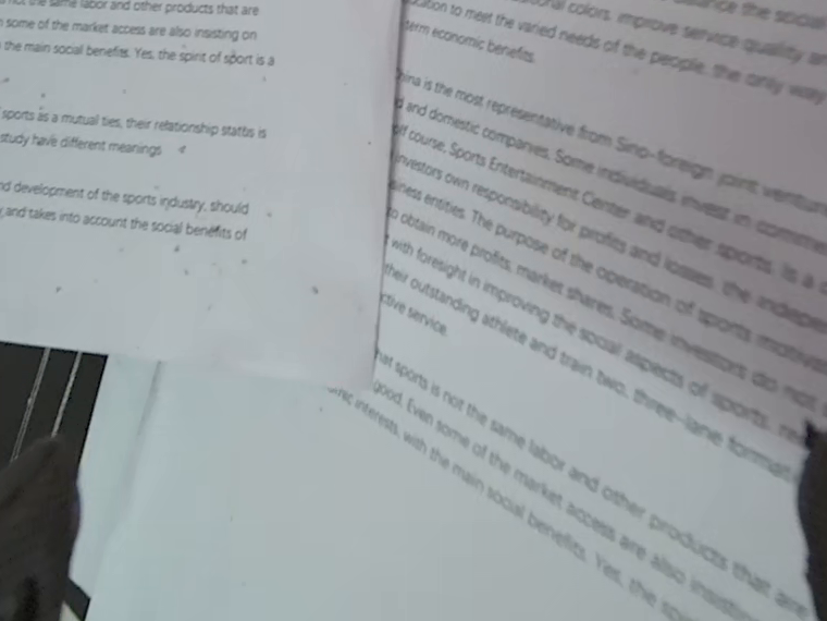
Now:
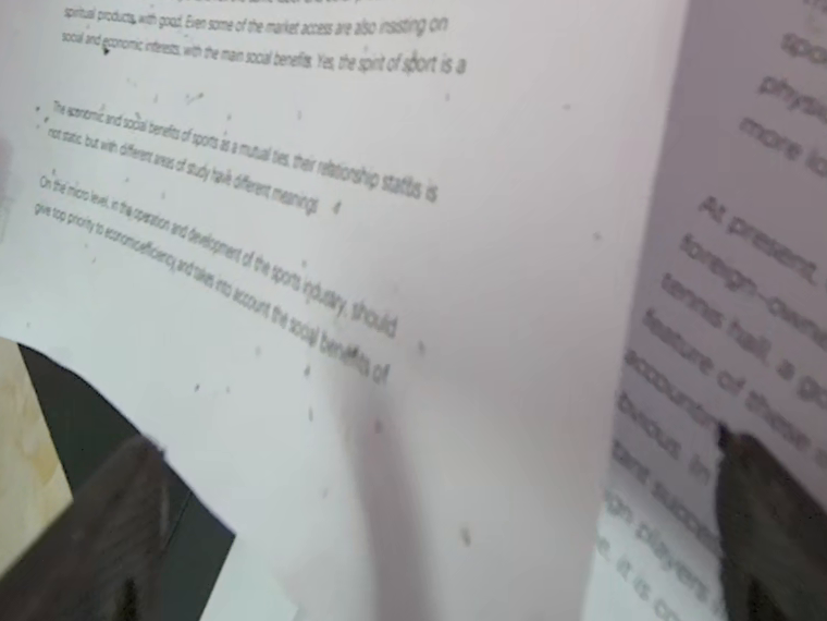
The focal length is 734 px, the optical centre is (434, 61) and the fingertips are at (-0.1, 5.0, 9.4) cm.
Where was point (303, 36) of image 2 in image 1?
[115, 34]
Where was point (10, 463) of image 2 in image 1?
out of view
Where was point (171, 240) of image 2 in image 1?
out of view
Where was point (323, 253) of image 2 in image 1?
[175, 178]
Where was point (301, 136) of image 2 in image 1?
[130, 105]
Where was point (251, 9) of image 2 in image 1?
[54, 11]
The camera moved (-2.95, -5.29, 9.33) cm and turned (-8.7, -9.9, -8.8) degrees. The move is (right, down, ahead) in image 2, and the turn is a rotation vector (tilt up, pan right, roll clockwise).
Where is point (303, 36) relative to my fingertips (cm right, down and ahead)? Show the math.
Match in image 1: (115, 34)
Lens distortion: small
Corrected for the turn = (115, 34) rotated by (8.7, 9.9, 8.8) degrees = (267, -112)
Shift in y = -112 − 36 = -148 px
Pixels from centre = -112 − 61 = -173 px
Depth = (focal length × move down − pixels from centre × move ahead) ÷ shift = (734 × (-5.29) − (-173) × 9.33) ÷ (-148) = (-3882.86 − (-1614.09)) ÷ (-148) = -2268.77 ÷ (-148) = 15.3 cm
Right of the camera = (x − centre x) × depth ÷ focal length = (303 − 434) × 15.3 ÷ 734 = -2.7 cm
Down from the camera = (y − centre y) × depth ÷ focal length = (36 − 61) × 15.3 ÷ 734 = -0.5 cm
Offset = (right, down, depth) − fingertips = (-2.7, -0.5, 15.3) − (-0.1, 5.0, 9.4) = (-2.6, -5.5, 5.9) cm
Between the fingers? no
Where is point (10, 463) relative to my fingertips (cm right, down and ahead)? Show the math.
Match in image 1: out of view, so can't triangulate
Estimated depth ≈ 25.4 cm
Right of the camera ≈ -14.7 cm
Down from the camera ≈ 13.0 cm
Offset = (right, down, depth) − fingertips = (-14.7, 13.0, 25.4) − (-0.1, 5.0, 9.4) = (-14.6, 8.0, 16.0) cm
Between the fingers? no
